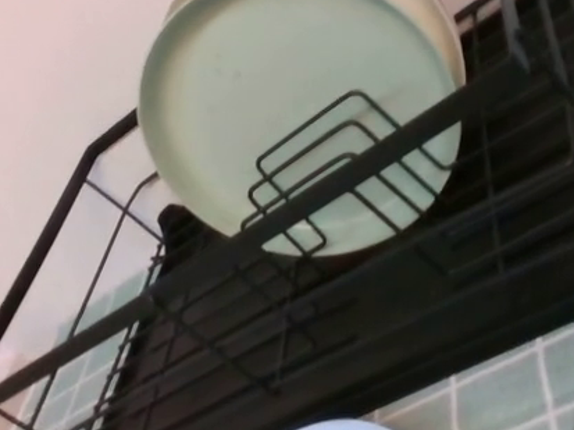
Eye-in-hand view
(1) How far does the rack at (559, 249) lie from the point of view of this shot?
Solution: Roughly 335 millimeters.
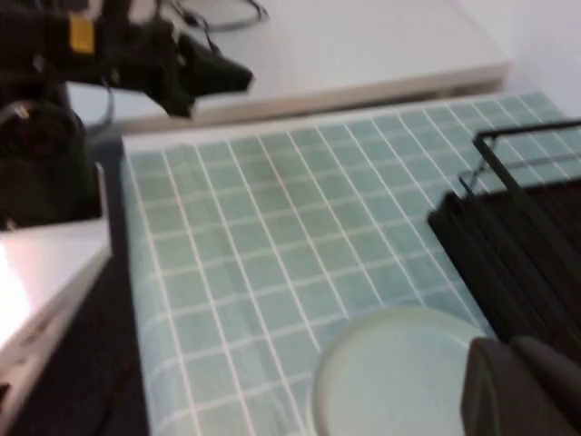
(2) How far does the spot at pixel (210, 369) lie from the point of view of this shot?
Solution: Roughly 465 millimeters.
